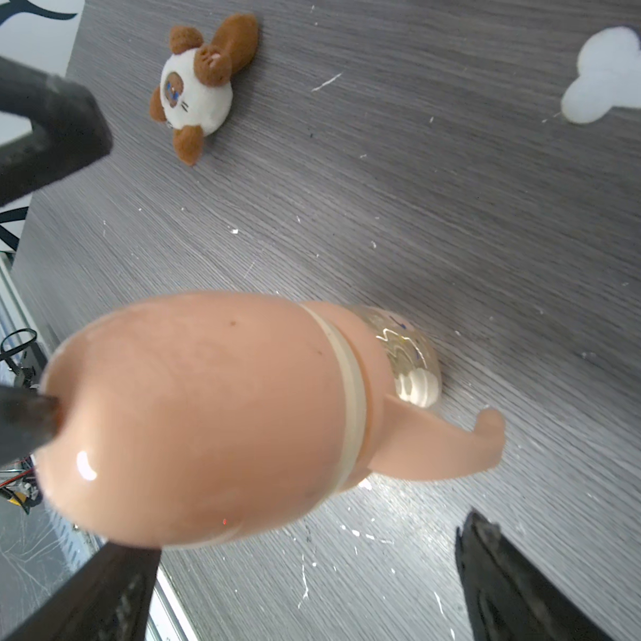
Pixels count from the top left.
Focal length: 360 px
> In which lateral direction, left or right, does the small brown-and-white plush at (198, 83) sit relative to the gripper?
Pretty sure it's left.
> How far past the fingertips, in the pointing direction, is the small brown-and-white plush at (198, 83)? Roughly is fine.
About 25 cm.
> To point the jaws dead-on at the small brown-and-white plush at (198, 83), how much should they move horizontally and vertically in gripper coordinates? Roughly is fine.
You'd move 9 cm to the left and 12 cm up.
